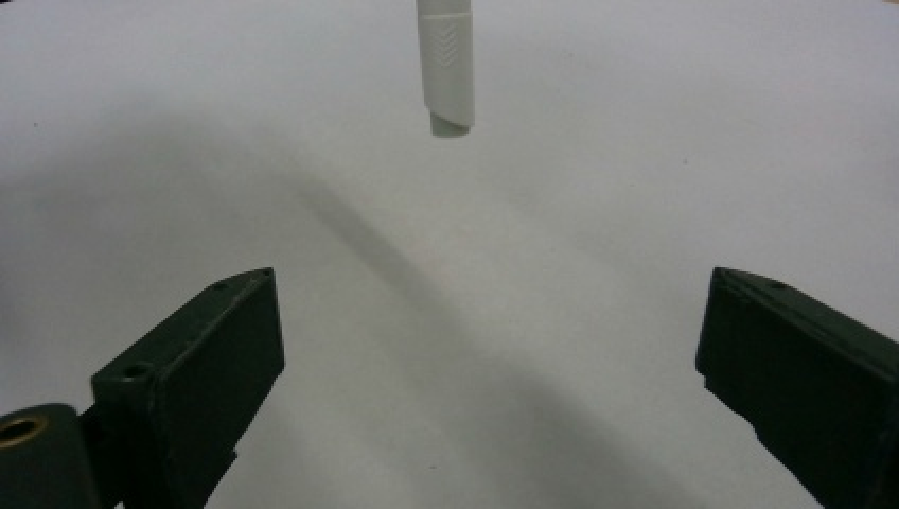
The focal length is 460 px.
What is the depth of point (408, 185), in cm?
20.6
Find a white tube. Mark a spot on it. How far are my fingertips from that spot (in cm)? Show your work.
Where the fingertips would meet: pixel (485, 281), depth ≈ 11.2 cm
White tube: pixel (442, 81), depth ≈ 10.9 cm
Ahead = object depth − fingertip depth = 10.9 − 11.2 = -0.3 cm
Right of the fingertips ≈ -1.0 cm
Down from the fingertips ≈ -4.7 cm
Straight-line distance = √(ahead² + right² + down²) = √((-0.3)² + (-1.0)² + (-4.7)²) = 4.8 cm
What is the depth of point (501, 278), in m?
0.170
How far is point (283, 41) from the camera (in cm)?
30.2
